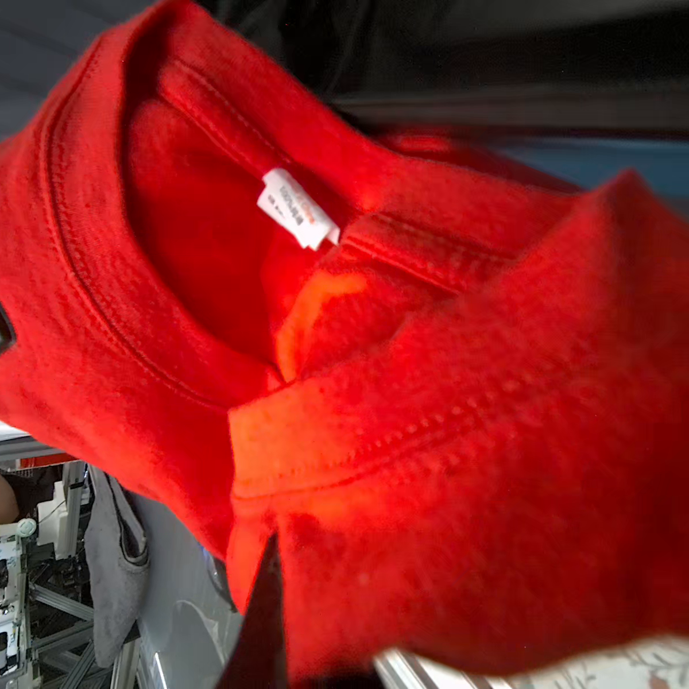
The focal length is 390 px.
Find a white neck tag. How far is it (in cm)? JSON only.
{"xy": [286, 202], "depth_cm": 12.7}
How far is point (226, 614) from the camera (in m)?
0.409
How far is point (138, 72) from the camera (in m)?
0.114
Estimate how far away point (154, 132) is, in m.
0.114
